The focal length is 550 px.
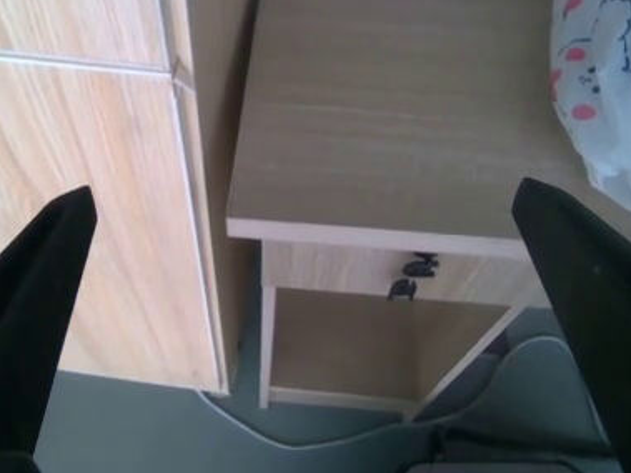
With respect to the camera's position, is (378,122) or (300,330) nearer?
(378,122)

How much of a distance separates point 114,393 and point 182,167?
0.78 m

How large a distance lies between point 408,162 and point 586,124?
0.453ft

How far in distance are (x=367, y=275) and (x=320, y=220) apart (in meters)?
0.12

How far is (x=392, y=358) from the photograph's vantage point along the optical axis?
1.04 metres

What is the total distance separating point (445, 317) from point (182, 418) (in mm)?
544

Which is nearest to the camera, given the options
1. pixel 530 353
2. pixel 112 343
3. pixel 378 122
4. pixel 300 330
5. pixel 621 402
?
pixel 621 402

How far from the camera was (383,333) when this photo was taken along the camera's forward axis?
1063mm

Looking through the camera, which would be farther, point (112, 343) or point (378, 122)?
point (112, 343)

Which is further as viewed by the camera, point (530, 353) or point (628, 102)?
point (530, 353)

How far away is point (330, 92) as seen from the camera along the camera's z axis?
534 millimetres

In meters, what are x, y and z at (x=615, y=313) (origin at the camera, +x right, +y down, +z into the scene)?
(0.052, 0.013, 0.103)

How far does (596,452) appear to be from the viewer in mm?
1108

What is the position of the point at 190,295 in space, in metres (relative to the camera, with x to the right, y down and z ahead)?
(-0.155, 0.074, 0.668)

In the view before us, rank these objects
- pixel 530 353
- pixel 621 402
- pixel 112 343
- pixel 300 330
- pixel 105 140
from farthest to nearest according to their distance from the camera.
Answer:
1. pixel 530 353
2. pixel 300 330
3. pixel 112 343
4. pixel 105 140
5. pixel 621 402

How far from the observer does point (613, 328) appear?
0.10 metres

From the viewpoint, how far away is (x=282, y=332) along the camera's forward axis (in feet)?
3.39

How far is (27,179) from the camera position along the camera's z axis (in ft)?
1.59

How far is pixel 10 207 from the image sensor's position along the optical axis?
52.9cm

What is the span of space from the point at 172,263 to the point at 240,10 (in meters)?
0.28

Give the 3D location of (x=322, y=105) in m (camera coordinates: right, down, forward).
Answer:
(0.005, -0.123, 0.524)

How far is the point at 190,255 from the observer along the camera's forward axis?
1.908 feet

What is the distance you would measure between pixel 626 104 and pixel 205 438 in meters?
0.90
